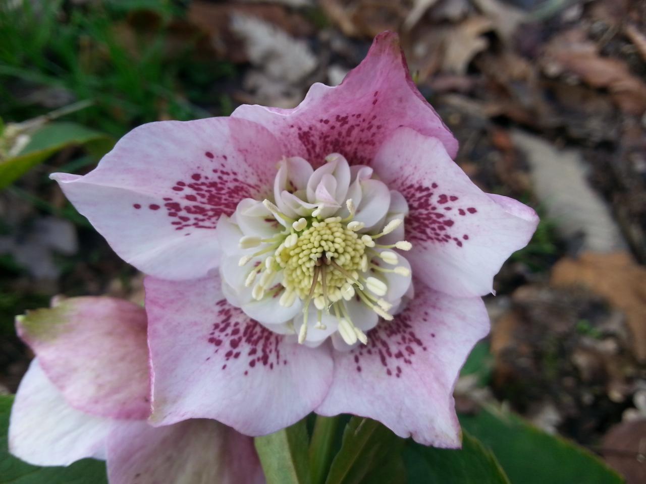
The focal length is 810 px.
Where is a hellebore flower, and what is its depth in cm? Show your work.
Pixel: (308, 257)
Endpoints: (64, 191), (490, 276)
Size in pixels = √((490 - 64)² + (276 - 191)²) = 434 px
Real size ≈ 6.1 cm
Distance from the camera = focal length · real size / size in pixels = 810 · 6.1 / 434 = 11.4 cm
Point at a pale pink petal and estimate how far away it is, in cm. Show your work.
Pixel: (173, 191)
Endpoints: (96, 228), (276, 142)
Size in pixels = √((276 - 96)² + (228 - 142)²) = 199 px
Real size ≈ 2.7 cm
Distance from the camera = focal length · real size / size in pixels = 810 · 2.7 / 199 = 11.0 cm
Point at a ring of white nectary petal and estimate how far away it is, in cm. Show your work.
Pixel: (325, 266)
Endpoints: (239, 246), (408, 276)
Size in pixels = √((408 - 239)² + (276 - 246)²) = 172 px
Real size ≈ 2.5 cm
Distance from the camera = focal length · real size / size in pixels = 810 · 2.5 / 172 = 11.8 cm
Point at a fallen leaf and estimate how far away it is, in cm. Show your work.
Pixel: (569, 194)
Endpoints: (518, 129), (611, 251)
Size in pixels = √((611 - 518)² + (251 - 129)²) = 153 px
Real size ≈ 4.5 cm
Distance from the camera = focal length · real size / size in pixels = 810 · 4.5 / 153 = 23.8 cm
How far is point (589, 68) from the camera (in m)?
0.252
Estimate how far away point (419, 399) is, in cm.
11.1
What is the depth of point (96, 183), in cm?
10.5
